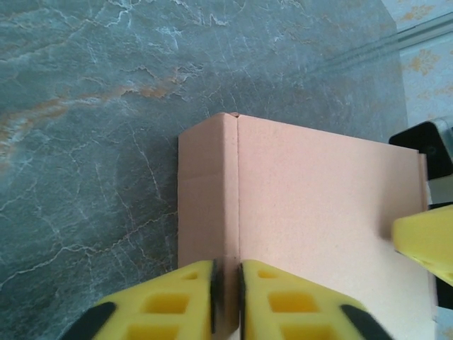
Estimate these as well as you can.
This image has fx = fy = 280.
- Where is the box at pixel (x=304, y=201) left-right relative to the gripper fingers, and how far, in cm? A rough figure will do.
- right 3 centimetres
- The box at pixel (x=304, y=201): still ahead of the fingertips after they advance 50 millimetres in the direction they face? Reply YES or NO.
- NO
